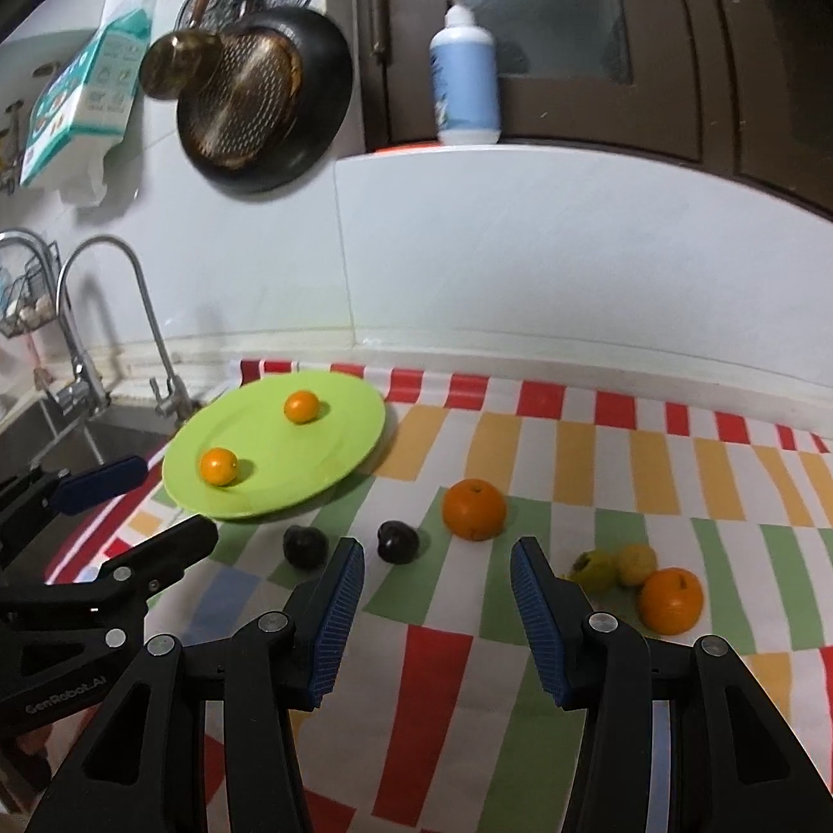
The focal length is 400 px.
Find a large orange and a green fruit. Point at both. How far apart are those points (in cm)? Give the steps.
Large orange: at (471, 504), depth ~ 24.2 cm
Green fruit: at (635, 562), depth ~ 20.4 cm
Gap across the image ~ 10.0 cm
Depth gap = 24.2 - 20.4 = 3.8 cm
Straight-line distance = sqrt(gap across the image**2 + depth gap**2) = sqrt(10.0**2 + 3.8**2) = 10.7 cm
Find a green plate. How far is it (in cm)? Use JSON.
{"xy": [287, 464], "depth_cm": 32.0}
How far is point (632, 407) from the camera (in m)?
0.35
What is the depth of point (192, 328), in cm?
47.1
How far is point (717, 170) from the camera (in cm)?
26.0
